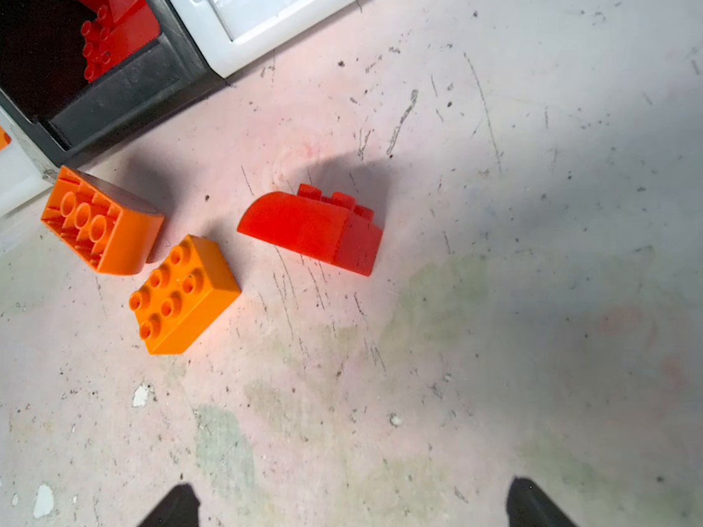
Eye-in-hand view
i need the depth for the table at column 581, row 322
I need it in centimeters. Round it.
Approx. 14 cm.
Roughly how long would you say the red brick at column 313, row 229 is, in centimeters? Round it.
Approx. 5 cm.
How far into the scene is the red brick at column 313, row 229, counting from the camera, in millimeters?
Approx. 156 mm.
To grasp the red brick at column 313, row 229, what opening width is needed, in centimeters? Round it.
Approx. 2 cm.
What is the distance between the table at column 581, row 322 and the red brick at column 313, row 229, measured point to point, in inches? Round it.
Approx. 4 in.
